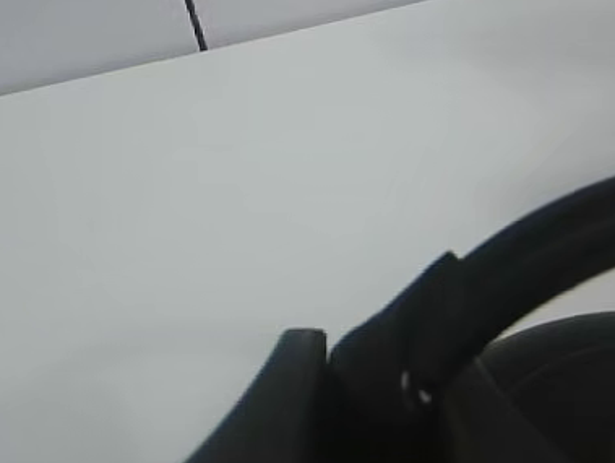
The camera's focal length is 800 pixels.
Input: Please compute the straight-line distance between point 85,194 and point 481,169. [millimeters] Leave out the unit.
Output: 176
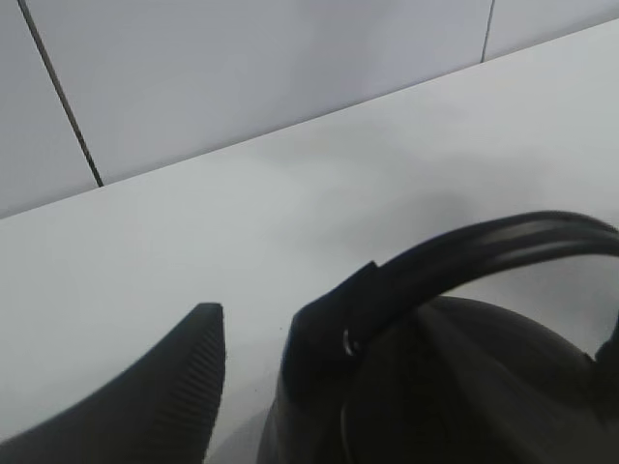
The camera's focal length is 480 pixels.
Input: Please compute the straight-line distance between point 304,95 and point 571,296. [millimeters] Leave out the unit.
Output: 272
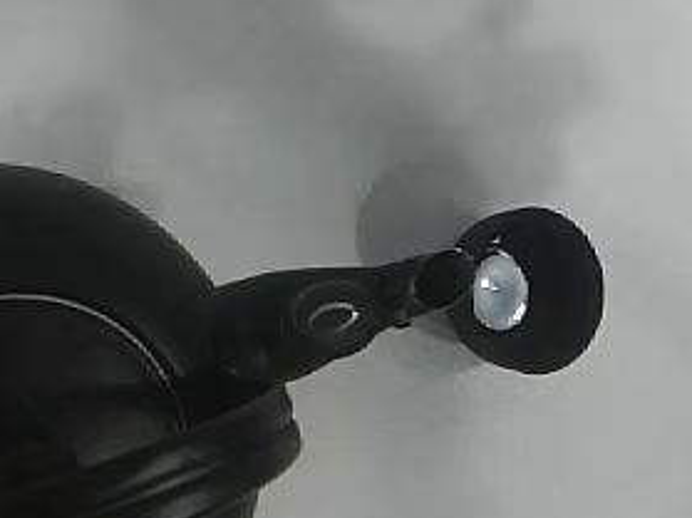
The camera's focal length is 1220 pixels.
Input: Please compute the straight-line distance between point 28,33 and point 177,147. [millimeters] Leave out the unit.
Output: 52
